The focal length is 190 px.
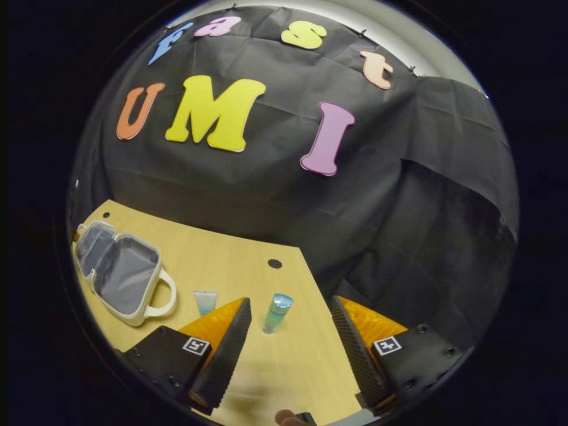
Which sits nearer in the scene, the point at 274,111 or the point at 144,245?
the point at 144,245

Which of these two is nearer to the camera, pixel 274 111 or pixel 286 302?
pixel 286 302

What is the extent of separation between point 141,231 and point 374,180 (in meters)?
1.01

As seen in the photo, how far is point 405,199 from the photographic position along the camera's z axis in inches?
30.44

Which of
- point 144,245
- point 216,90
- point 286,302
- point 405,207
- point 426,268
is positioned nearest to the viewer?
point 286,302

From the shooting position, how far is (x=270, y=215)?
747 mm

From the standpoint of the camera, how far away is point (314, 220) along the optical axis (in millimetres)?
793

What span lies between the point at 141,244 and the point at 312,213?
655mm

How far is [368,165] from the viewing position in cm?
73.6

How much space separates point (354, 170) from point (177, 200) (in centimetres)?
73.8

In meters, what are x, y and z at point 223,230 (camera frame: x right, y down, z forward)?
(-0.252, 0.081, 0.743)

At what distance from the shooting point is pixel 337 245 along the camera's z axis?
0.87 m

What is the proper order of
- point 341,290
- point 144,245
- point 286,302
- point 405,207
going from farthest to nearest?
point 341,290 → point 405,207 → point 144,245 → point 286,302

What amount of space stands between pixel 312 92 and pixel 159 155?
63.6 cm

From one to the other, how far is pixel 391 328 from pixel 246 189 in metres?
0.66

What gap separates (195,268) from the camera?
1.656 feet

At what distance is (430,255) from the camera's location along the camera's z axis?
0.62m

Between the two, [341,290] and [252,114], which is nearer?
[252,114]

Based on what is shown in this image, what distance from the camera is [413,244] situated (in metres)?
0.71

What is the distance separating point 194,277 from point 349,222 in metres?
0.69

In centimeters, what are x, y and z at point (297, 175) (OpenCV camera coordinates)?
(5.1, -16.1, 69.0)

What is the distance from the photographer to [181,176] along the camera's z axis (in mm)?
614

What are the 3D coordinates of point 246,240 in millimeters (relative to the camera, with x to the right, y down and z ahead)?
(-156, 128, 754)
